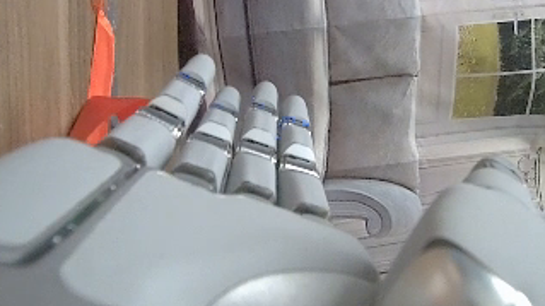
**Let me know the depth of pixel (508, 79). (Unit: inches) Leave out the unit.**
22.6

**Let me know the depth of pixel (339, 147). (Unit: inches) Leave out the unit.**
25.2

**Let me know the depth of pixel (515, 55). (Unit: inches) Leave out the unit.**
22.0

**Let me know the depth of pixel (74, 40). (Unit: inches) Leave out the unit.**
11.5

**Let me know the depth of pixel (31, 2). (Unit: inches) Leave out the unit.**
9.4

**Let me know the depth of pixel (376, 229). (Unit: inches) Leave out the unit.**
25.4

